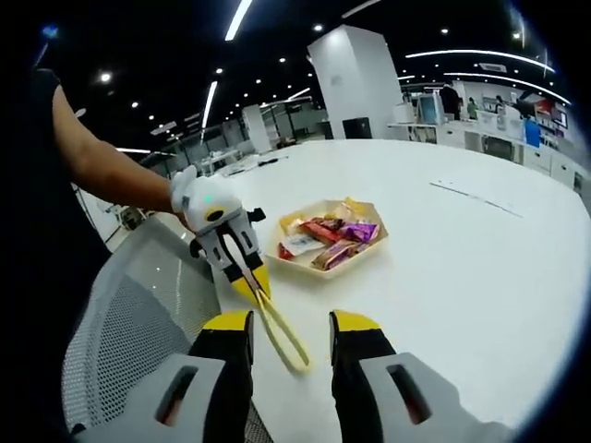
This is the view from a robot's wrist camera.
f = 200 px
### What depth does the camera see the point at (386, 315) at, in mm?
191

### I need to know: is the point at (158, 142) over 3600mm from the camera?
Yep.

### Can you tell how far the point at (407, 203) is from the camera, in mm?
385

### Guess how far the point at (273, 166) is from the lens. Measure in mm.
1111

